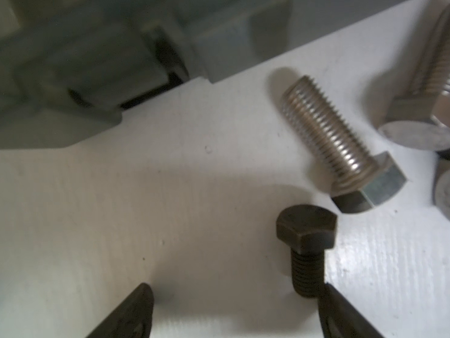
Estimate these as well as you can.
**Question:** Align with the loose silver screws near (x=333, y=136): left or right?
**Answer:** Right

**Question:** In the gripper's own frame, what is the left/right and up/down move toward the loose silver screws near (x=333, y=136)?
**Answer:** 3.6 centimetres to the right, 6.7 centimetres up

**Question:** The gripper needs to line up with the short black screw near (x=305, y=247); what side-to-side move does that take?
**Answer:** 2.5 centimetres to the right

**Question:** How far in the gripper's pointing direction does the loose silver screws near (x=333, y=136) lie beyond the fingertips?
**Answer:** 1.2 centimetres

